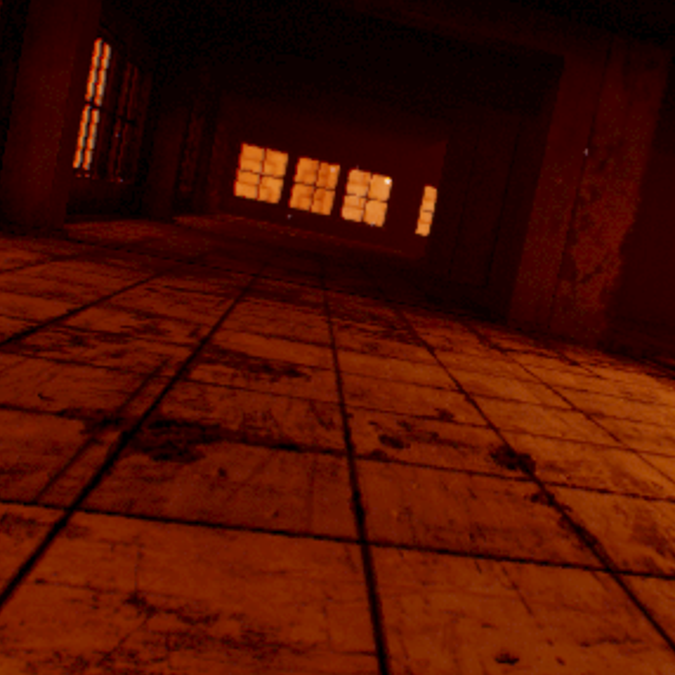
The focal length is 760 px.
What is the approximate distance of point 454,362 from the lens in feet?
13.2

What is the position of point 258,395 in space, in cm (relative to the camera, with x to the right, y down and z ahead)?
(-24, 19, 263)

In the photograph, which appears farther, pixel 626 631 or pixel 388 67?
pixel 388 67

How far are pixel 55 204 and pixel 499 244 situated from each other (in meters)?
6.85

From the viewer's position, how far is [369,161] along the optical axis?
20.8 m

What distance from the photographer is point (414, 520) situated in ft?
5.75

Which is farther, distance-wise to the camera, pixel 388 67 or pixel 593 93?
pixel 388 67

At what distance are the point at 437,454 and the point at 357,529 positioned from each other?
69cm

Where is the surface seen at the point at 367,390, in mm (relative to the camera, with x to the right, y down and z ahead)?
(136, 201, 2983)

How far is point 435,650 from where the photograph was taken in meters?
1.23

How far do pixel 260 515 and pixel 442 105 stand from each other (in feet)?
33.4

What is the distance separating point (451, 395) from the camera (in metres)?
3.17

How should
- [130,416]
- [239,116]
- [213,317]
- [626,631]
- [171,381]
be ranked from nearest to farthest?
1. [626,631]
2. [130,416]
3. [171,381]
4. [213,317]
5. [239,116]

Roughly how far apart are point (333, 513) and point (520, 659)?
0.60 metres

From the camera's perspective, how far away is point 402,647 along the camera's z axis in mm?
1226

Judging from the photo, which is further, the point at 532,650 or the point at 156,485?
the point at 156,485

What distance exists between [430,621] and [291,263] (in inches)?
291

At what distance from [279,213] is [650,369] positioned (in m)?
16.0

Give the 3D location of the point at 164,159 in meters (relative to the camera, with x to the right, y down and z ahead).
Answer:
(-2.29, -2.50, 10.99)

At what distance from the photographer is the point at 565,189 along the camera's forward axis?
6.23 metres

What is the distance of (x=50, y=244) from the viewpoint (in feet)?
19.2

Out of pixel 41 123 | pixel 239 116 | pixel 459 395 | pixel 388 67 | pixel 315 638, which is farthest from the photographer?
pixel 239 116

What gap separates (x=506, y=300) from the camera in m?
6.53
